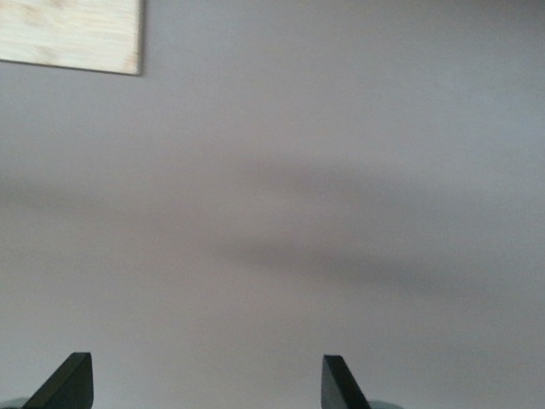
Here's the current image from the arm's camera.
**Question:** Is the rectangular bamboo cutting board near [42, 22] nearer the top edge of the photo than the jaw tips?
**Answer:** Yes.

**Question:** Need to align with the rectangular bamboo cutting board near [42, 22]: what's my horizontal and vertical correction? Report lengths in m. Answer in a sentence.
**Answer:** The end effector points straight at the rectangular bamboo cutting board near [42, 22] after shifting 0.193 metres left and 0.239 metres up.

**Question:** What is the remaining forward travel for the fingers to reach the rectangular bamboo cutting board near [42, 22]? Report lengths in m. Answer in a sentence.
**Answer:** Counting only the direction the gripper points, the rectangular bamboo cutting board near [42, 22] is ahead of the jaw tips by 0.277 metres.

